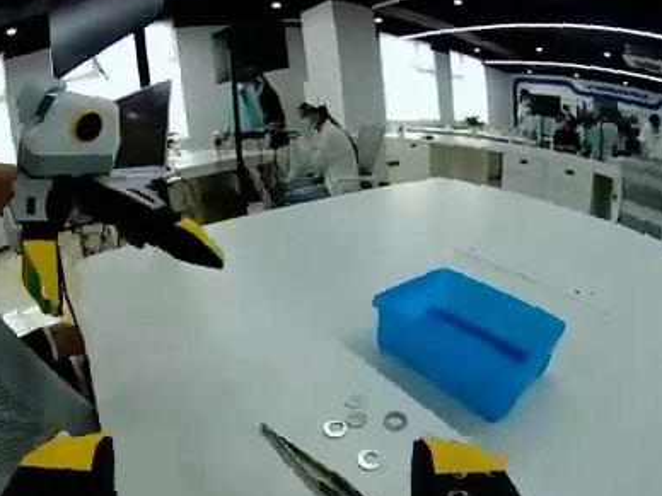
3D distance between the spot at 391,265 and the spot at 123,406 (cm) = 35.9
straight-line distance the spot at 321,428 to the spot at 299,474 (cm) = 4.2
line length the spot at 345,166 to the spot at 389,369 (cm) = 205.4
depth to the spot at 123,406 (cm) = 23.9
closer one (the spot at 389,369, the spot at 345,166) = spot at 389,369
